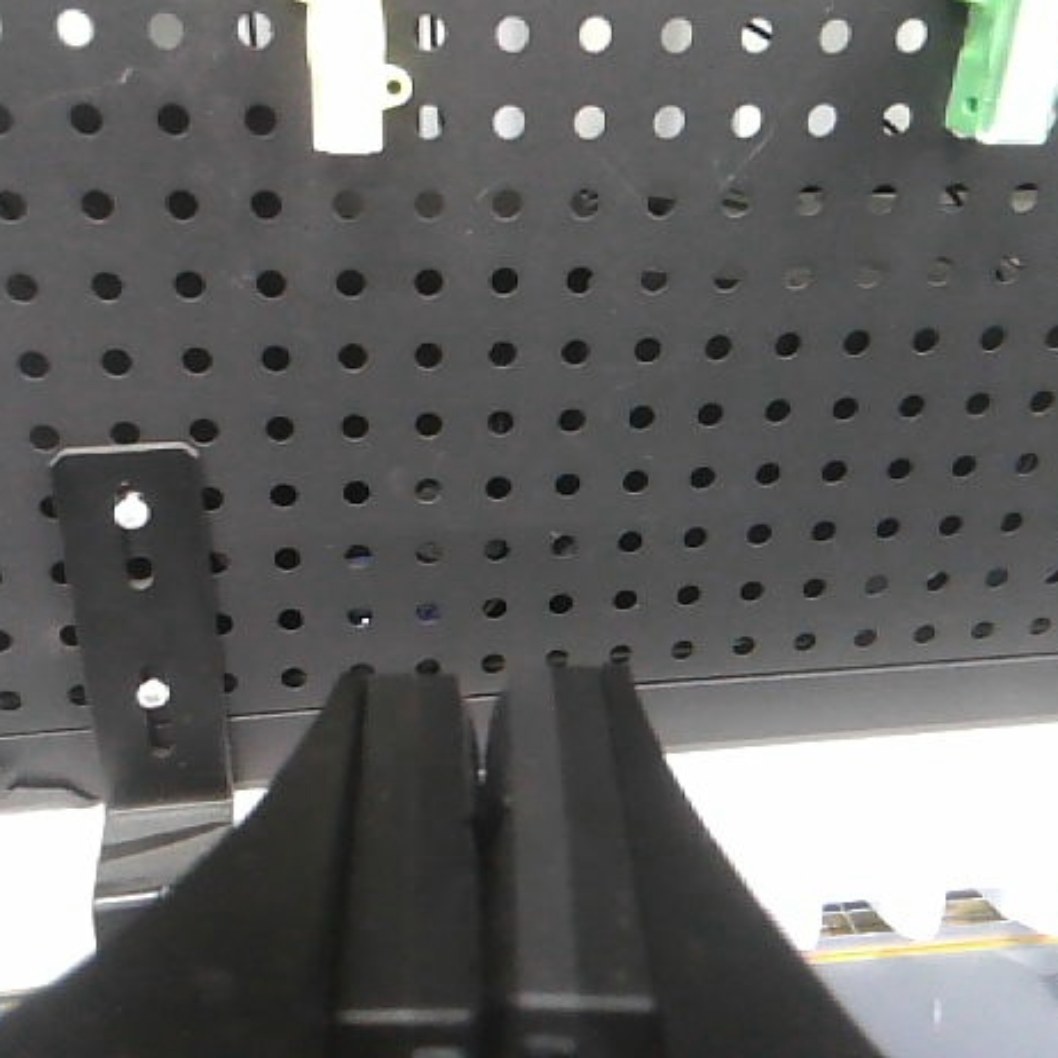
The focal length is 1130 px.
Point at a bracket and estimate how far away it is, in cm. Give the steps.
Location: (136, 537)
Edge pixels: (90, 694), (222, 682)
Size in pixels = √((222 − 90)² + (694 − 682)²) = 133 px
Physical size ≈ 2.9 cm
Distance from the camera = focal length × physical size ÷ size in pixels = 1130 × 2.9 ÷ 133 = 24.6 cm
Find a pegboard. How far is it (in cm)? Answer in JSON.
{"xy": [685, 365], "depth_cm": 24.8}
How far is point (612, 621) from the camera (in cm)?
27.3
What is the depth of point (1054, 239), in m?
0.249
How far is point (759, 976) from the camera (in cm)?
6.9
